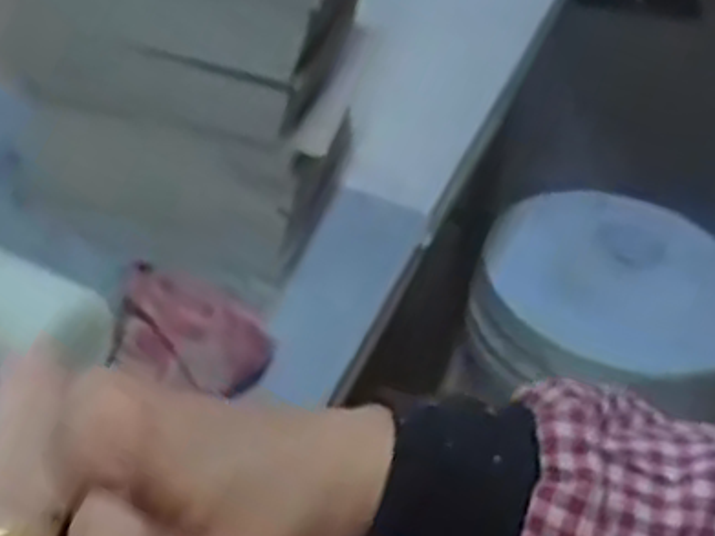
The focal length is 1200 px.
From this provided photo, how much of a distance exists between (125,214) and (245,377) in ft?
0.536

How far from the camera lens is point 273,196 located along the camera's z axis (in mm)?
713

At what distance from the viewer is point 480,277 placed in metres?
1.388

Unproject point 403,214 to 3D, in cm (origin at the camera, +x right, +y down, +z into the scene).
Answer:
(3.2, -3.7, 83.4)

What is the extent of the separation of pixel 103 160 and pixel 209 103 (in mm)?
88

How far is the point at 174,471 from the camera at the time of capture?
0.318 metres

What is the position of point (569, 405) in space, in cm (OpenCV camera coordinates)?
(6.4, 4.1, 36.8)

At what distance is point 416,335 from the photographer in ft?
6.322

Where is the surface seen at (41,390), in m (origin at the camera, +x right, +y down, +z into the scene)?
(-0.068, 0.026, 0.258)

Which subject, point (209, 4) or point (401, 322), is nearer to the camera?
point (209, 4)

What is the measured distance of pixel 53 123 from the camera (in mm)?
709

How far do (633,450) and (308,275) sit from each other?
0.497 m

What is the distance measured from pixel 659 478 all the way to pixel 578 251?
40.01 inches

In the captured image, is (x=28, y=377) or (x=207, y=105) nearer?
(x=28, y=377)

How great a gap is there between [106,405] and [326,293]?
547 mm

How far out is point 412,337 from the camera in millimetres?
1921

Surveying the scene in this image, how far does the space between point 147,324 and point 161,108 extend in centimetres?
12.5

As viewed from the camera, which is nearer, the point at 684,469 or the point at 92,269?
the point at 684,469

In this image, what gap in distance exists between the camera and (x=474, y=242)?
1812 millimetres

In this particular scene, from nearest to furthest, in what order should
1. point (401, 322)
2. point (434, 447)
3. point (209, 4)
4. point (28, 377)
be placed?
point (28, 377)
point (434, 447)
point (209, 4)
point (401, 322)

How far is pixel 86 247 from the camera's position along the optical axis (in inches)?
29.65

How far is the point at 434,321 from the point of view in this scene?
192.2cm

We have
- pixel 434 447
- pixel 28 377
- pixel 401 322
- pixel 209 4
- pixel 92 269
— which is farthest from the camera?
pixel 401 322
